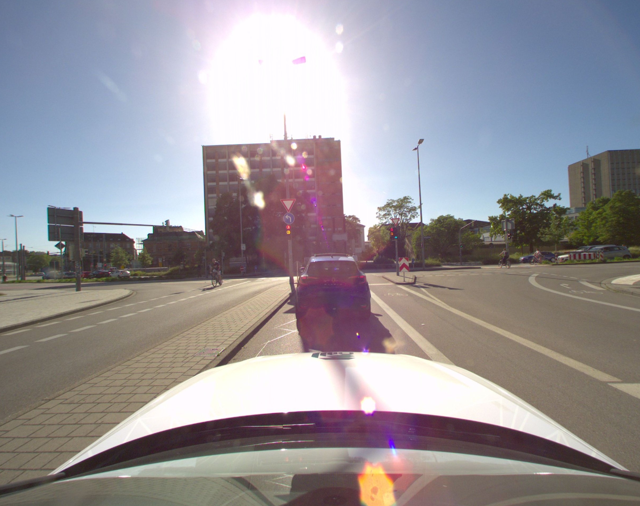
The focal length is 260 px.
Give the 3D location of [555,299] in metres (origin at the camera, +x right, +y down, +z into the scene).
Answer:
(7.47, 1.47, 7.89)

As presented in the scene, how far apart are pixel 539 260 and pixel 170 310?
35542 mm

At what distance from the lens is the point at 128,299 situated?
1277 cm

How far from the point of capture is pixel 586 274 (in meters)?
13.0

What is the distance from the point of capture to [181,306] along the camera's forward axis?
9.13 metres

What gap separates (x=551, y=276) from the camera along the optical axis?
13.1 meters

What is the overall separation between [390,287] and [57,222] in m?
23.7

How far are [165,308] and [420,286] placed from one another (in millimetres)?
10435

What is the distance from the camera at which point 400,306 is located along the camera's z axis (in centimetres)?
751

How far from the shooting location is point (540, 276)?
13500 millimetres

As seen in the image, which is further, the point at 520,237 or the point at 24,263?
the point at 24,263

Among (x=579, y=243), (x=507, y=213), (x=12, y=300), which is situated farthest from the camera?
(x=579, y=243)

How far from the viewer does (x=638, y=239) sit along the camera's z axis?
44222 mm

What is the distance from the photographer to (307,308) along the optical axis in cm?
572

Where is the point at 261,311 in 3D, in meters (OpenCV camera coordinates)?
(-1.51, 1.50, 6.68)

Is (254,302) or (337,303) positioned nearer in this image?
(337,303)

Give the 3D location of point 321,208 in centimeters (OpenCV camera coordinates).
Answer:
(44, -1350, 7999)

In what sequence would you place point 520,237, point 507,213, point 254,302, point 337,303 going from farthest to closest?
1. point 507,213
2. point 520,237
3. point 254,302
4. point 337,303

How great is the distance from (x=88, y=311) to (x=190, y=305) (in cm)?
396

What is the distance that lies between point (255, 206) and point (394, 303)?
4621 centimetres

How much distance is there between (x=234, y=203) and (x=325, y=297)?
49.1 m

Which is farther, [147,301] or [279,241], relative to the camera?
[279,241]

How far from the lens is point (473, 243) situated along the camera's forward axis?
43.2 meters
